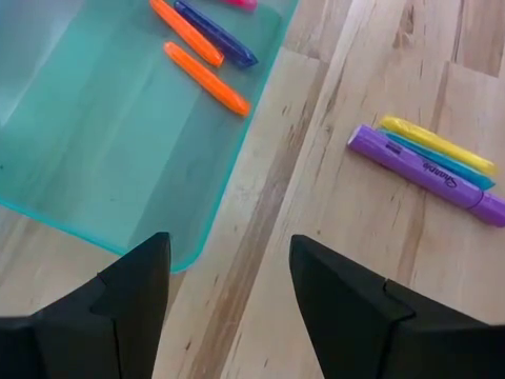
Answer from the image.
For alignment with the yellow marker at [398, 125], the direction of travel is right.
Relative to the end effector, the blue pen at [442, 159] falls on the right.
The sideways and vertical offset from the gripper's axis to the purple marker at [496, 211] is 18.6 centimetres right and 3.4 centimetres down.
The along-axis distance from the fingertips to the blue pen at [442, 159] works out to 14.2 centimetres.
